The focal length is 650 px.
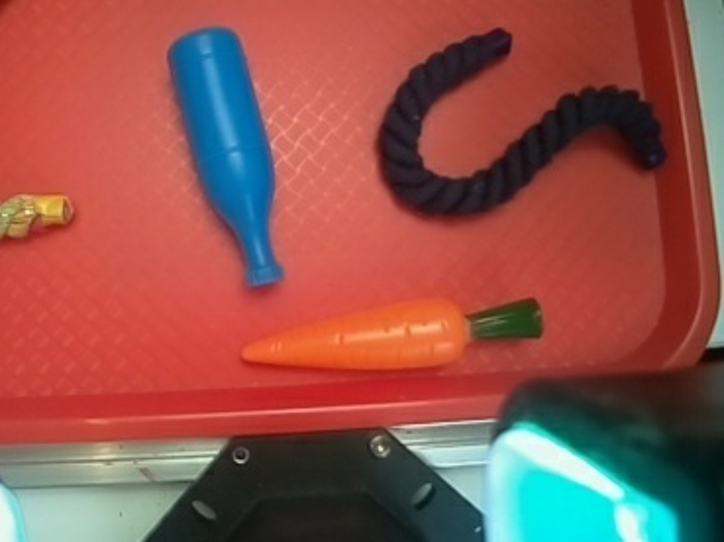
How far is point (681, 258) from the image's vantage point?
0.321 metres

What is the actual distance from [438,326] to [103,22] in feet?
0.686

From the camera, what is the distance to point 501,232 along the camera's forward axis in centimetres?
31.2

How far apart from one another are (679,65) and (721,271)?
9.9cm

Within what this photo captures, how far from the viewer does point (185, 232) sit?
0.288 metres

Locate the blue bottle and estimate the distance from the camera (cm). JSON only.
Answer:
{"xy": [222, 154], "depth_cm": 27.2}

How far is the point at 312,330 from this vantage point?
0.287m

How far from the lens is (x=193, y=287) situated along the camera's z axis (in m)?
0.288

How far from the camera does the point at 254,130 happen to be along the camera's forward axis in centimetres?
27.6

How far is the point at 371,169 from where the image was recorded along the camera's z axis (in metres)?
0.303

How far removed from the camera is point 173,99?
29.1cm

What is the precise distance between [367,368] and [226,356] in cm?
6.3

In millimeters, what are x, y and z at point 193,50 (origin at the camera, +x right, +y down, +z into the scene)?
(-71, -95, 268)

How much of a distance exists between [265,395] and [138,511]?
0.083 meters

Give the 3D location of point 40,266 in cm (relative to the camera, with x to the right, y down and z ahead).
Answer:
(-14.5, -0.2, 27.7)
